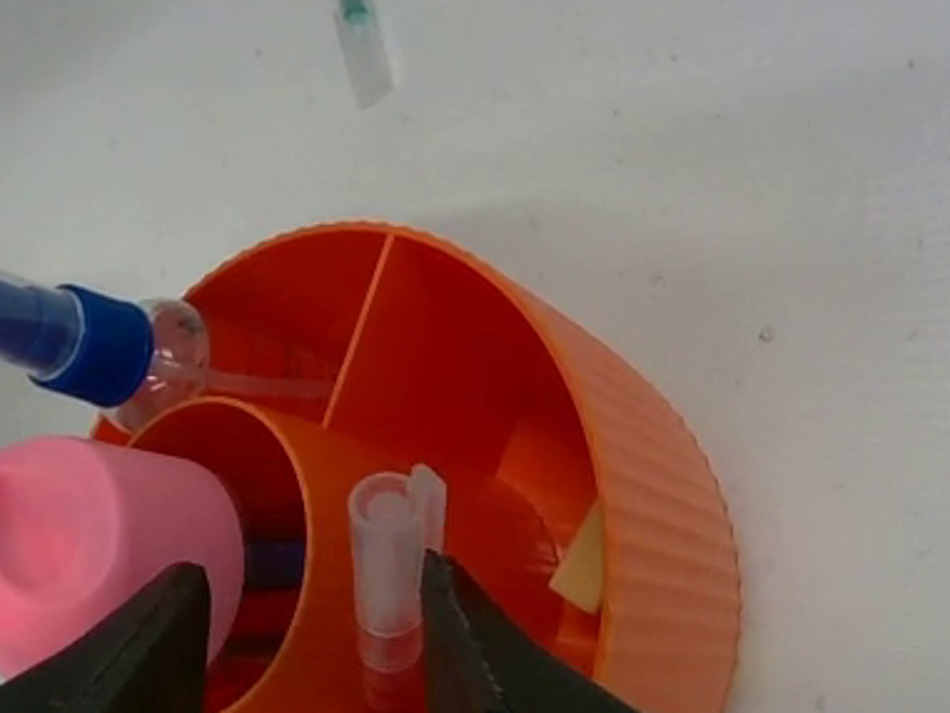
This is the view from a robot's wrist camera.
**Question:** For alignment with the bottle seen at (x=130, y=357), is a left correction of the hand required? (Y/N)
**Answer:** Y

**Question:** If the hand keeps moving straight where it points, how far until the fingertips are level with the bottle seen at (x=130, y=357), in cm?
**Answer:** Roughly 6.0 centimetres.

